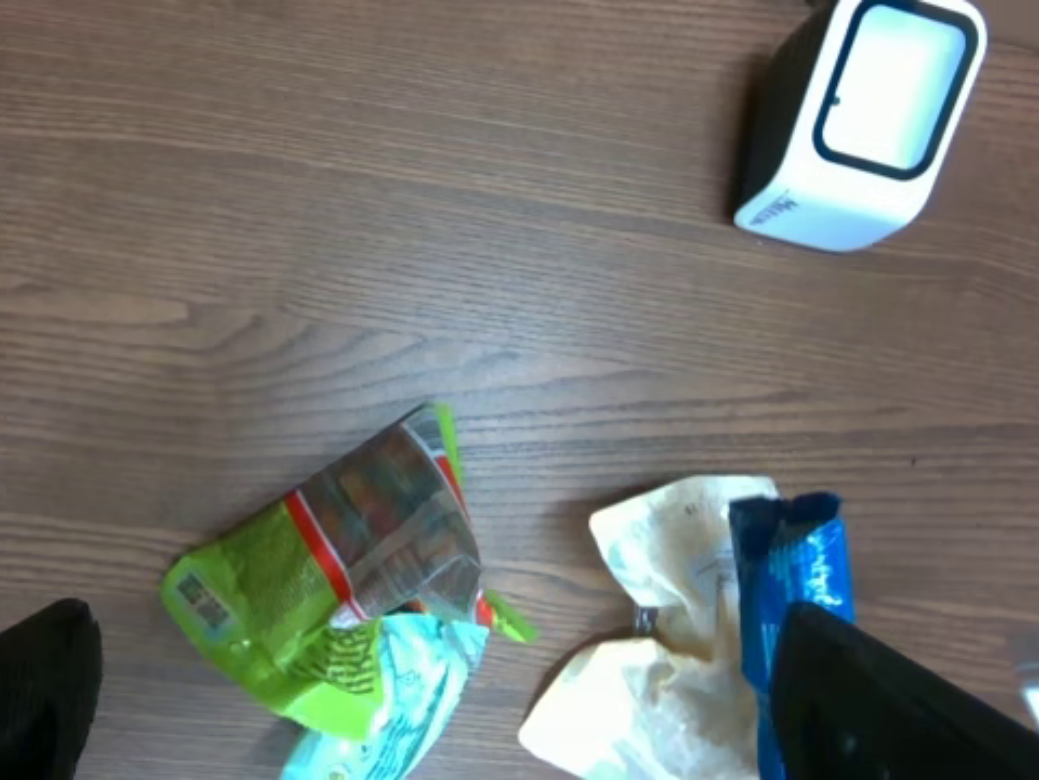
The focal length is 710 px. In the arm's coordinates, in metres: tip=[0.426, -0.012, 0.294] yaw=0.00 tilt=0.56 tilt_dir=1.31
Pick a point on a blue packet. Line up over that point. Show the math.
Blue packet: pixel (429, 646)
Spot straight below the gripper: (338, 502)
Error right in the image ≈ 0.044 m
Error up in the image ≈ -0.068 m
Image right, in the arm's axes = (cos(yaw), sin(yaw)) = (cos(0.00), sin(0.00)) = (1.000, 0.000)
Image up, in the arm's axes = (-sin(yaw), cos(yaw)) = (0.000, 1.000)
Move = error right × image right + error up × image up = 0.044 × (1.000, 0.000) + (-0.068) × (0.000, 1.000) = (0.044, -0.068) m
Target = tip + move = (0.426, -0.012) + (0.044, -0.068) = (0.470, -0.080) m
Length of the move = √(0.044² + (-0.068)²) = 0.081 m
Lined up to begin with (within 0.02 m)? 0.081 ≥ 0.02, so no
